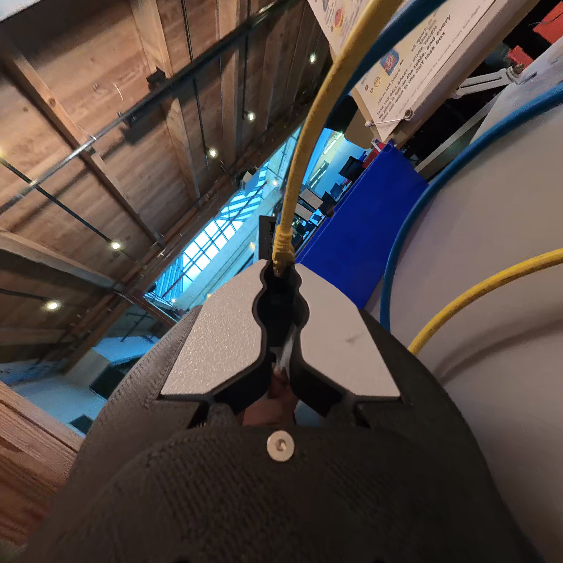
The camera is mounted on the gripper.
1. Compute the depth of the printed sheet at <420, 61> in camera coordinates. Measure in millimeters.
278 mm or so.
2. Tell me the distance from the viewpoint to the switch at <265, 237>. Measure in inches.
Close to 6.6 in.
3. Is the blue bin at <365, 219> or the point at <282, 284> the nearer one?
Looks like the point at <282, 284>.
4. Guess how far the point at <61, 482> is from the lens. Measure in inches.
It's roughly 22.2 in from the lens.
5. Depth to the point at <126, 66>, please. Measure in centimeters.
Roughly 255.7 cm.
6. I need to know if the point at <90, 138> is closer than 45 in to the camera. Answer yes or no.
No.
